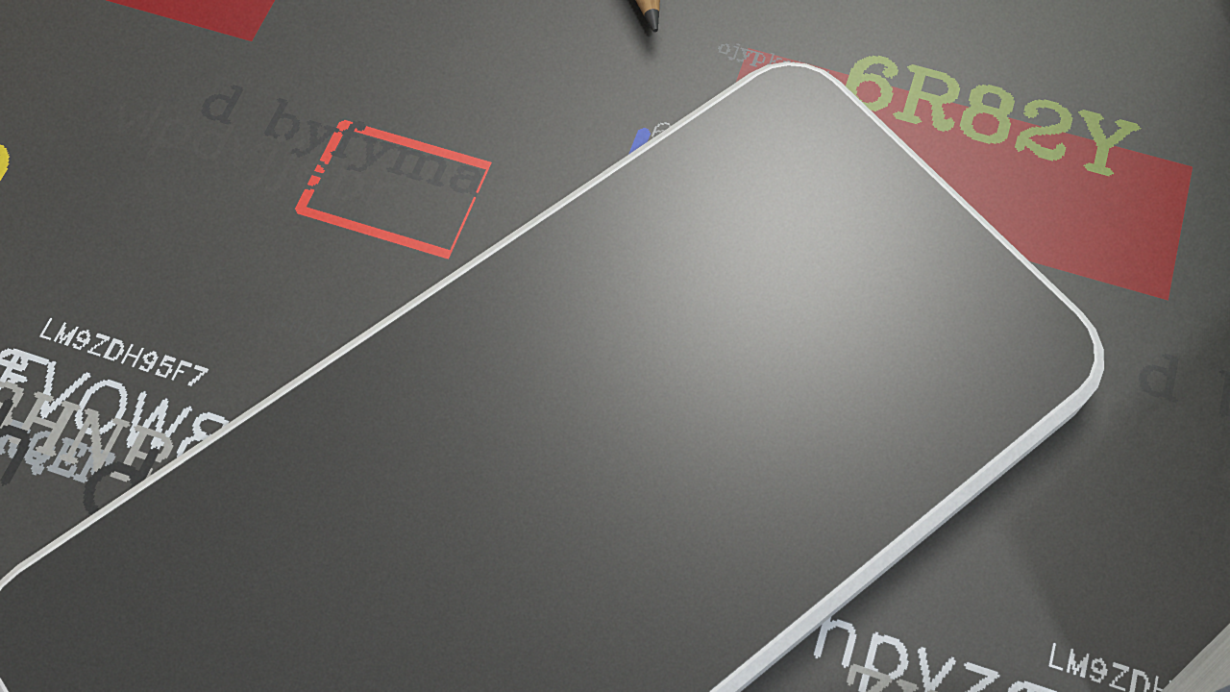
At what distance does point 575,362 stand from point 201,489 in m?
0.057

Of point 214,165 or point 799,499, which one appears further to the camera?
point 214,165

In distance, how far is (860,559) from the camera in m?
0.183

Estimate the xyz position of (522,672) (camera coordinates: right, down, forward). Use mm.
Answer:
(-13, 44, 177)

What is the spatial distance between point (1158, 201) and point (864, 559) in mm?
84

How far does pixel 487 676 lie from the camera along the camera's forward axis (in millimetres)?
177

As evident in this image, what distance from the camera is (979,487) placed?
189 mm

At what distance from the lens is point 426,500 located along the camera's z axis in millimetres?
188

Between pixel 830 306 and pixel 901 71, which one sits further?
pixel 901 71

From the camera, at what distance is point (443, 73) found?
0.229m

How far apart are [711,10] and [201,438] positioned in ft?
0.377

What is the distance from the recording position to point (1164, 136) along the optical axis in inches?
8.75

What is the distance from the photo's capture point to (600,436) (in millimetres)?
191

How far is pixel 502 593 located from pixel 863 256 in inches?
2.99

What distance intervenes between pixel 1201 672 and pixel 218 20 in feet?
0.622

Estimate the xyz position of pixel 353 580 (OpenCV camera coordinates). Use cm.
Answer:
(-3.7, 3.3, 18.3)

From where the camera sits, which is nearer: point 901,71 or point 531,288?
point 531,288

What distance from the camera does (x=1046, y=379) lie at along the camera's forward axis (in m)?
0.195

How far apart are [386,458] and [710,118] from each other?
0.077 m

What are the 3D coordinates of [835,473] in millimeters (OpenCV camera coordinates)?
(32, 18, 189)

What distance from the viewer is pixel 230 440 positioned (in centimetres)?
19.2
